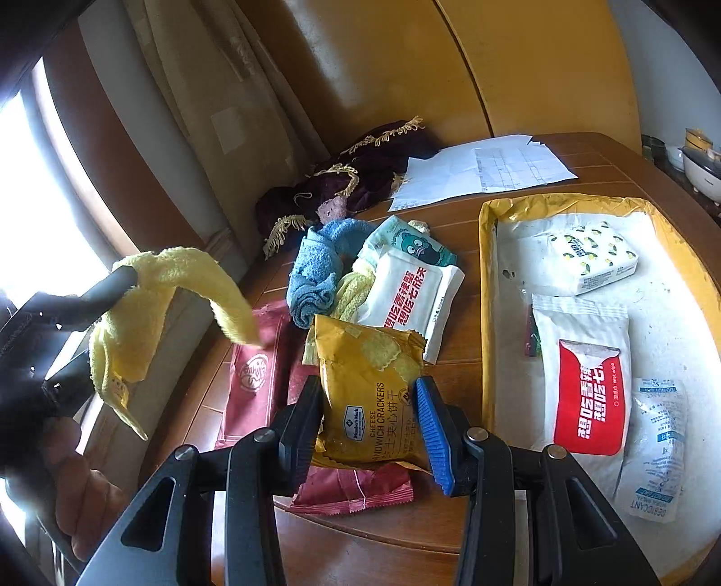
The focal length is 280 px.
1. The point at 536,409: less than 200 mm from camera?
yes
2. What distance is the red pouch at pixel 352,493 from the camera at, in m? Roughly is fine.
It's roughly 0.14 m from the lens.
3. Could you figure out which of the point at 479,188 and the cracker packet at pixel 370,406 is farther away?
The point at 479,188 is farther.
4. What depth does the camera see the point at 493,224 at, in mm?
Depth: 218 mm.
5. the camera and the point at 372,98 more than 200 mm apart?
yes
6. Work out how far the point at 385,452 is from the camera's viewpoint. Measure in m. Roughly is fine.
Looks like 0.10 m.
